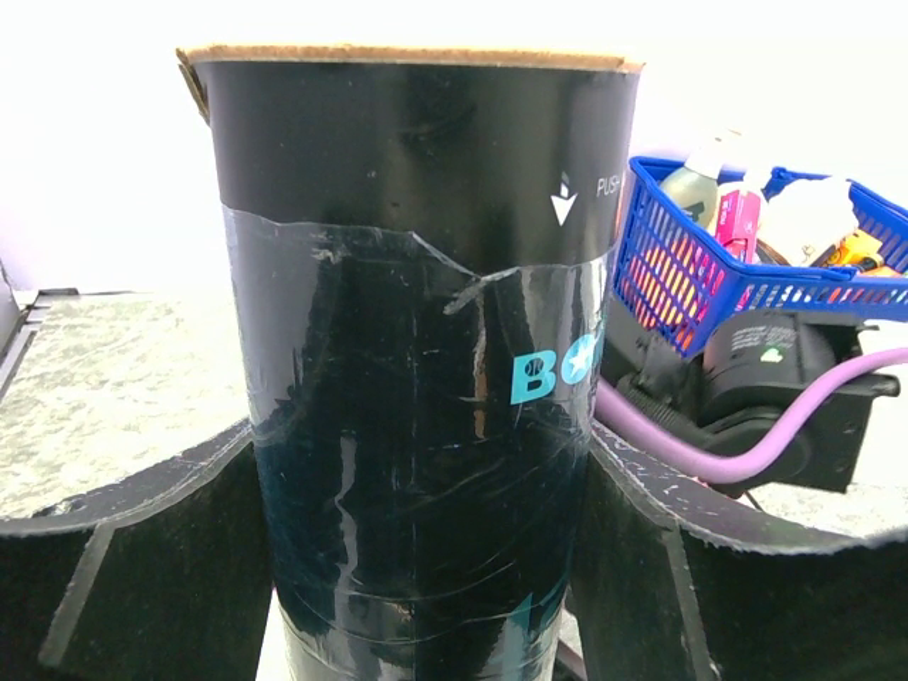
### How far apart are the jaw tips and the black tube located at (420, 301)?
8.3 cm

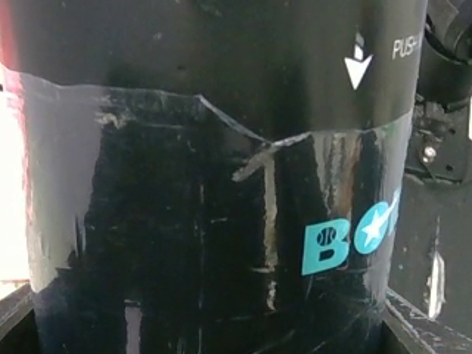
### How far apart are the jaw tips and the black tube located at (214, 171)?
8.2 cm

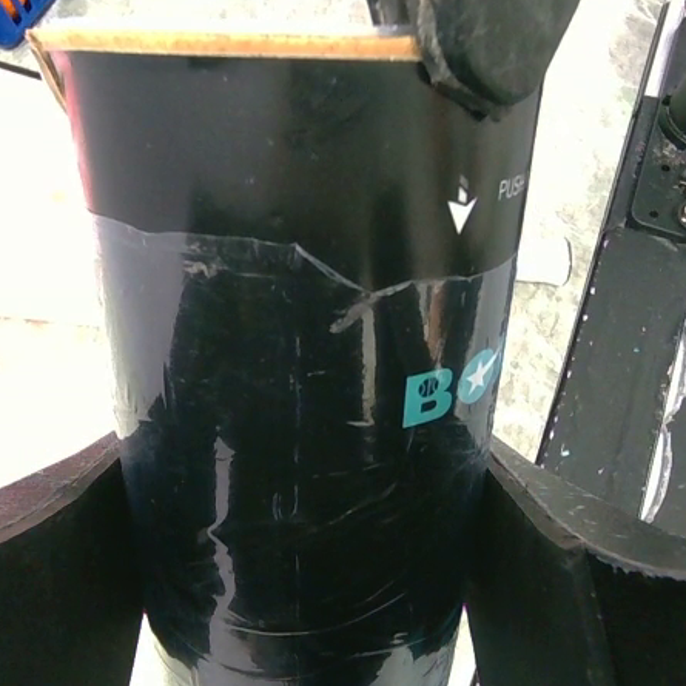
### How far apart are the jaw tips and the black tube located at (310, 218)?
8.9 cm

